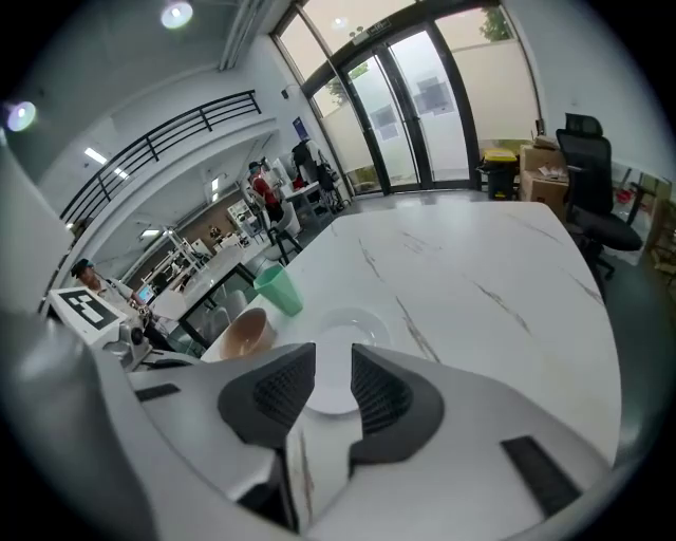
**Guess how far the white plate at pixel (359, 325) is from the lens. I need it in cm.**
23.4

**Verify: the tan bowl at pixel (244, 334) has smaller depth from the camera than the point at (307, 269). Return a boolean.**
True

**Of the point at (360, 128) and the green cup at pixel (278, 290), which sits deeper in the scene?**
point at (360, 128)

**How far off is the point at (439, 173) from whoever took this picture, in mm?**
2040

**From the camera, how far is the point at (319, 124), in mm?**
2662

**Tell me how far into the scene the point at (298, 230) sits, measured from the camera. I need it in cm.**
159.8

